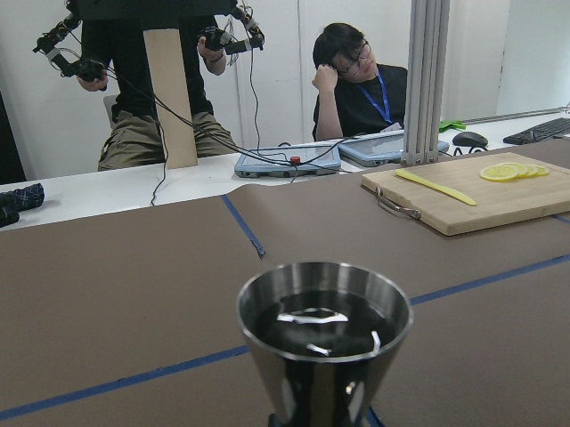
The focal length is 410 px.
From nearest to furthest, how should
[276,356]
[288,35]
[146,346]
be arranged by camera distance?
[276,356], [146,346], [288,35]

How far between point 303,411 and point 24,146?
8.422 feet

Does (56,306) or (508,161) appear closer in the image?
(56,306)

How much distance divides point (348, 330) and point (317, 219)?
0.389 meters

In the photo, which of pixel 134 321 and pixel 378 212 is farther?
pixel 378 212

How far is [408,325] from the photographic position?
192mm

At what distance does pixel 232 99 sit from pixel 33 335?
2339 mm

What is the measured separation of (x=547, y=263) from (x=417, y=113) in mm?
392

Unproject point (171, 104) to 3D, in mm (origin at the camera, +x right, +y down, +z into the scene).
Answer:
(-336, -328, 1219)

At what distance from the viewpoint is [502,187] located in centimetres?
63.8

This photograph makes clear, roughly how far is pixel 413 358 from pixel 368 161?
88.5 centimetres

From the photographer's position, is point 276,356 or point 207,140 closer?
point 276,356

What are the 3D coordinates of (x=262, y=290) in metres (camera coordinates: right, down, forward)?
(-0.013, 0.041, 0.226)

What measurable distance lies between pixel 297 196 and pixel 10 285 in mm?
420

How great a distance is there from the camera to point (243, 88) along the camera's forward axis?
8.436 feet

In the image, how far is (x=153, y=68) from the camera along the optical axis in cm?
116.7

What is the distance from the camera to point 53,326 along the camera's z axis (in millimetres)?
404

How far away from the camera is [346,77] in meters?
1.702

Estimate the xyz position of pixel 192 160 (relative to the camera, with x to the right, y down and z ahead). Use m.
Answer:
(-0.290, -0.173, 1.295)

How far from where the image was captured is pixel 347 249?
51.4 cm

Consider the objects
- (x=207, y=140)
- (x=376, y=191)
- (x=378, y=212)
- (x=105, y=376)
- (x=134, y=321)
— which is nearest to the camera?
(x=105, y=376)

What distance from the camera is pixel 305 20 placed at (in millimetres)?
2561

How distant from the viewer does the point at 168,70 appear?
3.888ft
